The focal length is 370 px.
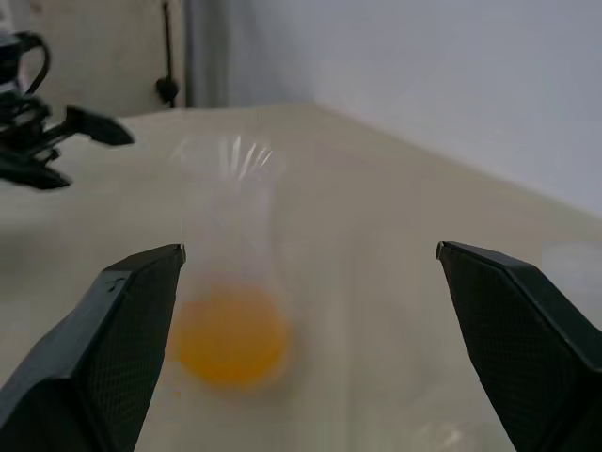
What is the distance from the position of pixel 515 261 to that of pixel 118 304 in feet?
0.258

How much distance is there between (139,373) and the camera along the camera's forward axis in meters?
0.071

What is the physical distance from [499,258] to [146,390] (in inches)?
3.09

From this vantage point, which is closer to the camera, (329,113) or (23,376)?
(23,376)

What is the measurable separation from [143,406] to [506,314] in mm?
74

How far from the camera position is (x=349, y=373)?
24.2 cm

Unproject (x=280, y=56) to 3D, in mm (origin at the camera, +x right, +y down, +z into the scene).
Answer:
(-37, -402, 878)

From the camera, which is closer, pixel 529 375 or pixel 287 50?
pixel 529 375

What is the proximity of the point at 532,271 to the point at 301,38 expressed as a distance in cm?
86.8

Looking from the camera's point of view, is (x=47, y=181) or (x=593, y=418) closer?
(x=593, y=418)

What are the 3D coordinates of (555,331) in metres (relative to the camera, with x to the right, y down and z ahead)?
(0.043, 0.018, 0.060)

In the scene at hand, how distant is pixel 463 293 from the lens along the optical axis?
89 millimetres

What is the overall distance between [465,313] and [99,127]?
31.9cm

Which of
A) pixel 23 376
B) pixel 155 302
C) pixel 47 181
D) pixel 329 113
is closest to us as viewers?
pixel 23 376

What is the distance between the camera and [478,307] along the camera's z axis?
0.267 feet

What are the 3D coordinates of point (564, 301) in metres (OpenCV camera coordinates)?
(0.048, 0.014, 0.066)

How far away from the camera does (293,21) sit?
0.823m

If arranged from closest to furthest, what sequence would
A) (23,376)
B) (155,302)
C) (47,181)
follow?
(23,376)
(155,302)
(47,181)

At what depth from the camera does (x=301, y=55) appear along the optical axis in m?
0.841

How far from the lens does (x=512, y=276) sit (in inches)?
2.80

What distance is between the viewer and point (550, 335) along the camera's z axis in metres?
0.061

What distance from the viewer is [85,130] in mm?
306
